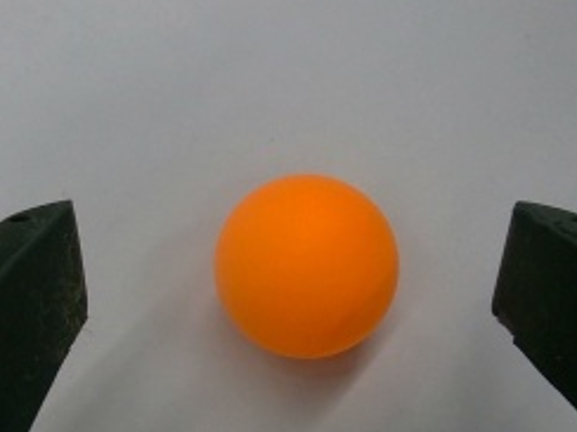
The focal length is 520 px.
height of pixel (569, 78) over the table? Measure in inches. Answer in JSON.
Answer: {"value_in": 0.0}
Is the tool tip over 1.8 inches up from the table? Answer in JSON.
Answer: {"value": false}
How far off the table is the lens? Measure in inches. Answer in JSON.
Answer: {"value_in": 4.7}
